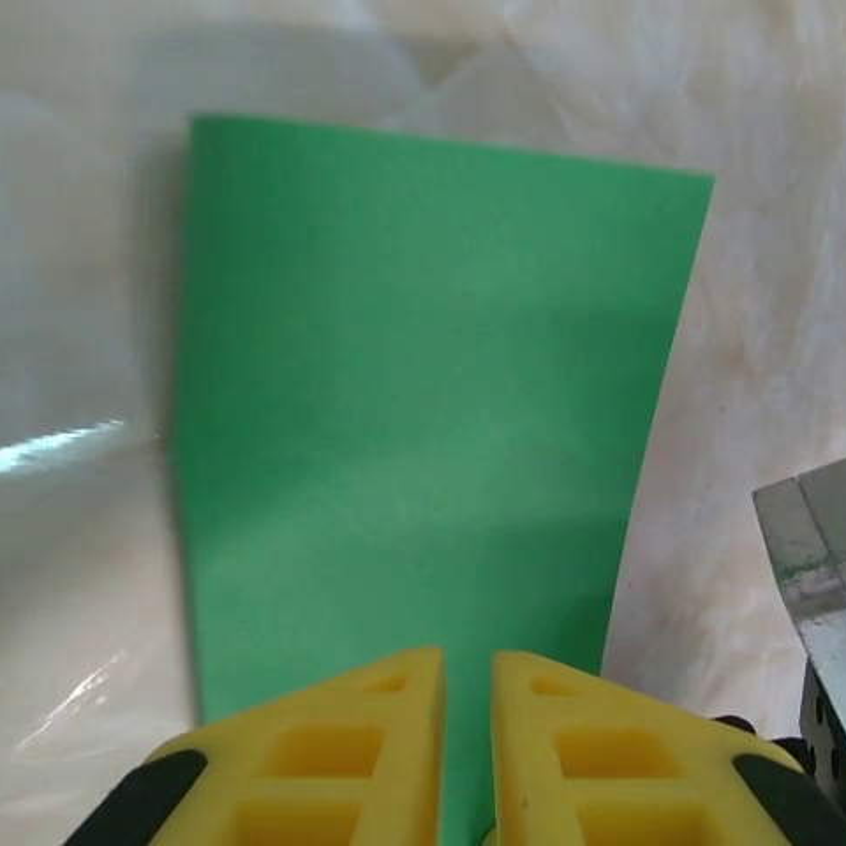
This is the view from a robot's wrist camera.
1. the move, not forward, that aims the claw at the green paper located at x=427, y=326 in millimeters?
9 mm to the left, then 30 mm up.
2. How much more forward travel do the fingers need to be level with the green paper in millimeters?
62 mm.
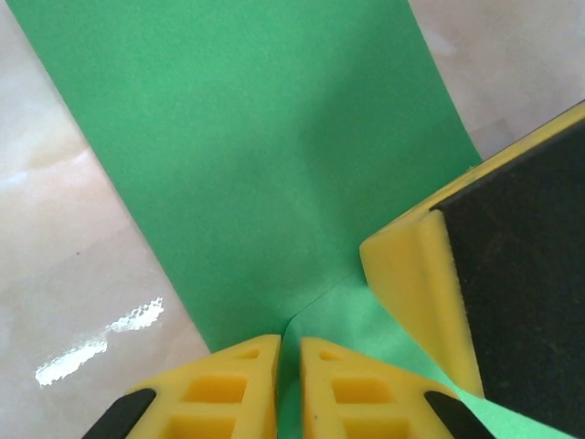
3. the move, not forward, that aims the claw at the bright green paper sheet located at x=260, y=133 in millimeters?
8 mm to the left, then 52 mm up.
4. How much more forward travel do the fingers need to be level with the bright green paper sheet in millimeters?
26 mm.
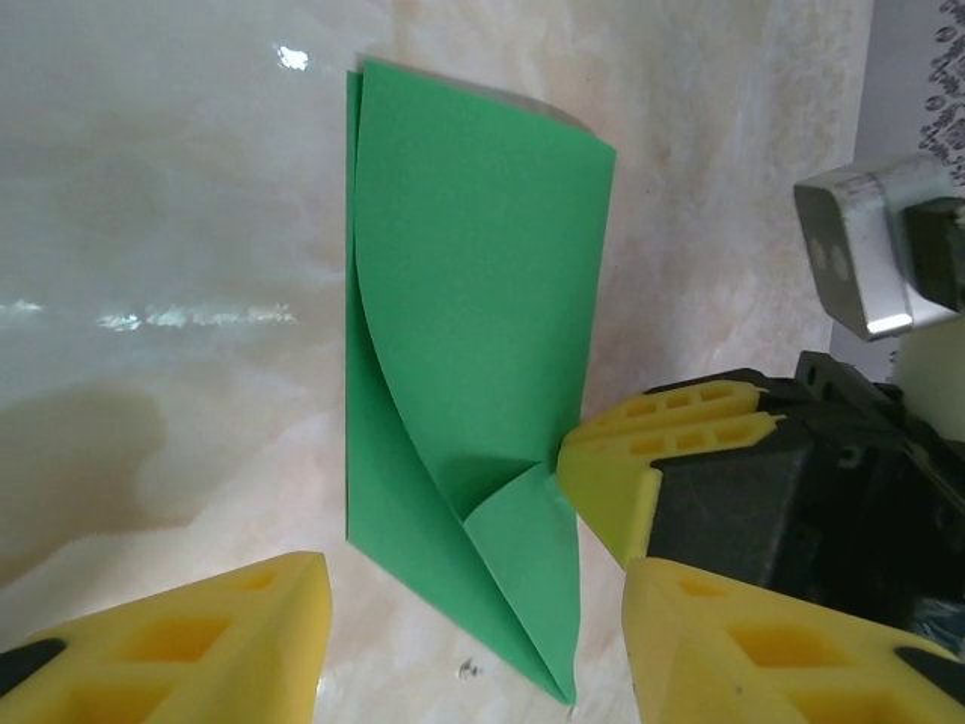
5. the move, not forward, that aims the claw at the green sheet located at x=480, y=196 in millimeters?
0 mm to the right, then 45 mm up.
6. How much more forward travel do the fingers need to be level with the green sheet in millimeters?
83 mm.
